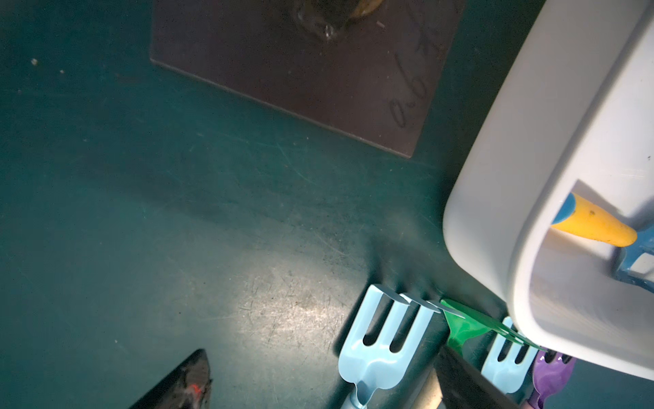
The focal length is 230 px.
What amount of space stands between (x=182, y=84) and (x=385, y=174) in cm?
12.0

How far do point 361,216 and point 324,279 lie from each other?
0.049 metres

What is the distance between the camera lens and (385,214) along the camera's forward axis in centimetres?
15.7

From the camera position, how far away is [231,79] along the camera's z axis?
114mm

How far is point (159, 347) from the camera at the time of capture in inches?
5.92

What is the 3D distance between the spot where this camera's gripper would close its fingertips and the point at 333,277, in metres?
0.069

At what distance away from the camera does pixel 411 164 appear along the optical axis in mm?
150

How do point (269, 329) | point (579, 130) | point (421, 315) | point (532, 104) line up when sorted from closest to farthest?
point (579, 130) → point (532, 104) → point (269, 329) → point (421, 315)

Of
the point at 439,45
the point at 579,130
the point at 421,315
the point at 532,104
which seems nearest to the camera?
the point at 579,130

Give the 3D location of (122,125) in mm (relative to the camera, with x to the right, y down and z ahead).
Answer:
(-98, -41, 112)

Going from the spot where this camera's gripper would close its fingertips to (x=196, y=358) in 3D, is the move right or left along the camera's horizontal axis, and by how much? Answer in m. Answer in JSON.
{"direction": "left", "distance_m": 0.050}

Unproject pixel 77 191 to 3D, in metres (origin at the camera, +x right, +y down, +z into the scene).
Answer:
(-0.125, -0.012, 0.116)

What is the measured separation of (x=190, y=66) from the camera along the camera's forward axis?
109mm

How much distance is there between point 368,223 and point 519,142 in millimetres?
87

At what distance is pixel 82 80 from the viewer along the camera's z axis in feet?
0.340

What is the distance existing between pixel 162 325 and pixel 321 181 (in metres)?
0.132

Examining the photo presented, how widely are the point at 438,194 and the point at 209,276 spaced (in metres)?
0.161

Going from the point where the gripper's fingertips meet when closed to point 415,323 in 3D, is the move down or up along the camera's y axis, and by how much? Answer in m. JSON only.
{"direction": "down", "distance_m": 0.032}

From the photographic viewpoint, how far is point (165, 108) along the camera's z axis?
113 mm

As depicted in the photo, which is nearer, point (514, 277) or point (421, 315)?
point (514, 277)

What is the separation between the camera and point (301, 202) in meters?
0.142

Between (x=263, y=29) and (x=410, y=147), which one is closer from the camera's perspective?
(x=263, y=29)

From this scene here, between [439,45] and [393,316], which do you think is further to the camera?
[393,316]

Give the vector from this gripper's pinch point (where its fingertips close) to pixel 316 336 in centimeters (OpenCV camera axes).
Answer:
(-0.6, 3.6, 8.0)

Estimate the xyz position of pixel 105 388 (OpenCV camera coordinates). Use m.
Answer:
(-0.145, 0.107, 0.151)

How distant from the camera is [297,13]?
11.2cm

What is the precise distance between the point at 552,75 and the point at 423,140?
60mm
